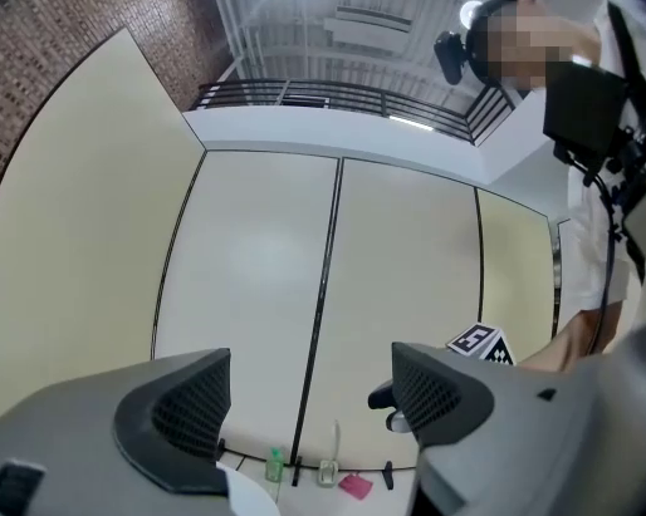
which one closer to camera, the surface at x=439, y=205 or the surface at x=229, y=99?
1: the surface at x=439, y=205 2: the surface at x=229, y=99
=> 1
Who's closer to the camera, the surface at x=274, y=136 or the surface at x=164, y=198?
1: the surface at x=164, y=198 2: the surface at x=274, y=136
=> 1
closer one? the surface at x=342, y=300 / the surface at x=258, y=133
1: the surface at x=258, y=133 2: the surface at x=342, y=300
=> 2
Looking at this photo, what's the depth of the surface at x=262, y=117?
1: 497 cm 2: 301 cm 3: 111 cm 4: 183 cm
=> 4
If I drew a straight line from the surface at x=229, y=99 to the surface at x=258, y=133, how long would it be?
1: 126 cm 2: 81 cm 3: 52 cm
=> 1
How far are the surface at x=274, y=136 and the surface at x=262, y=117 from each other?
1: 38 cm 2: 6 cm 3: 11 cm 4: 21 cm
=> 1
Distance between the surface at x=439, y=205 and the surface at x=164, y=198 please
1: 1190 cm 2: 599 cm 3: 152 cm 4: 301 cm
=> 3
